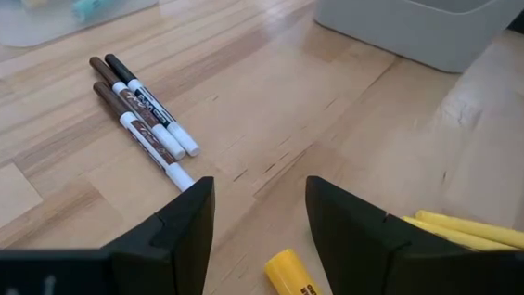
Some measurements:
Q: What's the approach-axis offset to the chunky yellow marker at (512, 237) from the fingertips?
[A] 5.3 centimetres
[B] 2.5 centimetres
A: A
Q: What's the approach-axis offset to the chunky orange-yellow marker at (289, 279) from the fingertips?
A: 1.9 centimetres
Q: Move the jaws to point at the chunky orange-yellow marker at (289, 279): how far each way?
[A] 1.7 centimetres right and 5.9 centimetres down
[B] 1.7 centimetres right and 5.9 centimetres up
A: A
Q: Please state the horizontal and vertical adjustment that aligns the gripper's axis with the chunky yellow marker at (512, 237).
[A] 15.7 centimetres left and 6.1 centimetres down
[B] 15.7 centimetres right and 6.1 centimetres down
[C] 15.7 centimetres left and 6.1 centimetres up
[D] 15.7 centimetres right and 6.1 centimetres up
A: B
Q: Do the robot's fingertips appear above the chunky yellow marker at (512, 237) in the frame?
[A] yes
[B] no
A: A
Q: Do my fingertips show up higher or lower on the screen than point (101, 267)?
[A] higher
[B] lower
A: A
